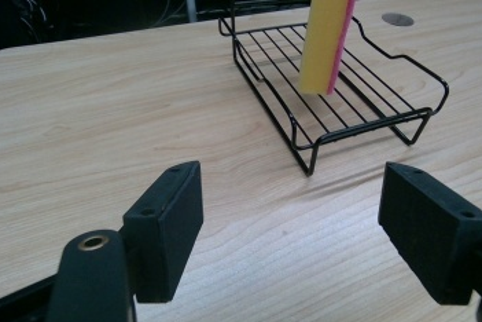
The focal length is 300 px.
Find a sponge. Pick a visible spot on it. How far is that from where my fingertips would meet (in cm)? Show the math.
Where the fingertips would meet: pixel (289, 185), depth ≈ 11.4 cm
Sponge: pixel (320, 65), depth ≈ 24.1 cm
Forward = object depth − fingertip depth = 24.1 − 11.4 = 12.7 cm
Right of the fingertips ≈ 3.6 cm
Down from the fingertips ≈ -8.8 cm
Straight-line distance = √(forward² + right² + down²) = √(12.7² + 3.6² + (-8.8)²) = 15.9 cm
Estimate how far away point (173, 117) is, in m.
0.287
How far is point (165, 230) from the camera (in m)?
0.069
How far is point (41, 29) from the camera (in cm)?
136.3
